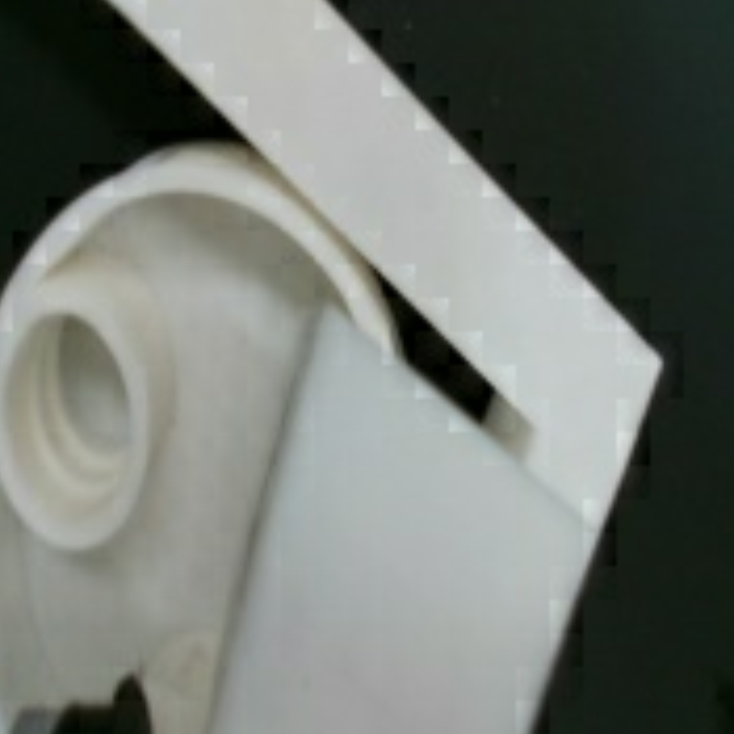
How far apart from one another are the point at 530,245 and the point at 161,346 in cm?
8.4

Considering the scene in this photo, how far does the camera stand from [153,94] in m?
0.157

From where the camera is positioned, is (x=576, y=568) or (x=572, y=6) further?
(x=572, y=6)

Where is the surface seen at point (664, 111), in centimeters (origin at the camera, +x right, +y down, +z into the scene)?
(7.3, -3.5, 16.1)

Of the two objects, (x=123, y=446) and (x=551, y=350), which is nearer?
(x=551, y=350)

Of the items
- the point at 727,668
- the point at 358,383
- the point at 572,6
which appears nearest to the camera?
the point at 358,383

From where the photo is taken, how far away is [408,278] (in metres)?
0.135

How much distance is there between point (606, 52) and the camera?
6.22 inches

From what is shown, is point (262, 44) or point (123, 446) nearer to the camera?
point (262, 44)

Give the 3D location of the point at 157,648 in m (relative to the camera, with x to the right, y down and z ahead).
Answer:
(-0.053, 0.040, 0.168)

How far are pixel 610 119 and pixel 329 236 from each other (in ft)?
0.243

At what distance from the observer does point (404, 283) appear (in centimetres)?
13.5

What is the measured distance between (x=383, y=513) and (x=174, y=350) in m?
0.095

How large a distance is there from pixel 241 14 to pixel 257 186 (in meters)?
0.018

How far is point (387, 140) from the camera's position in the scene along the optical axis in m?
0.131

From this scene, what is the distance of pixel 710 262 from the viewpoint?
0.547 feet

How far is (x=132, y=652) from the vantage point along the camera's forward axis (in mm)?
169

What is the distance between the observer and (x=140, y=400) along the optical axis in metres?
0.145

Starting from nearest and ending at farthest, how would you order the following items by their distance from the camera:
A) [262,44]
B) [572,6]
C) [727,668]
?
[262,44] → [572,6] → [727,668]

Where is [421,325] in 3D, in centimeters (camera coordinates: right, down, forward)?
(1.4, -0.6, 16.6)

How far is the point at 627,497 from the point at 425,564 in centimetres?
11.7

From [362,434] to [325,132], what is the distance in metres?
0.063

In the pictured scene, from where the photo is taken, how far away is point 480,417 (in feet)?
0.562
